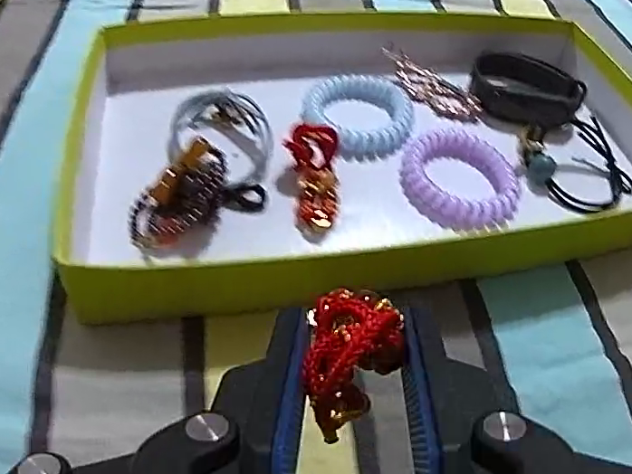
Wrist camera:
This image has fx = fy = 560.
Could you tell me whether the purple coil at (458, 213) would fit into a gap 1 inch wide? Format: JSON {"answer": false}
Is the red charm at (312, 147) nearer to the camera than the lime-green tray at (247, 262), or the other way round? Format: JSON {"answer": "lime-green tray"}
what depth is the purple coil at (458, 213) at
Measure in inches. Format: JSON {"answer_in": 8.8}
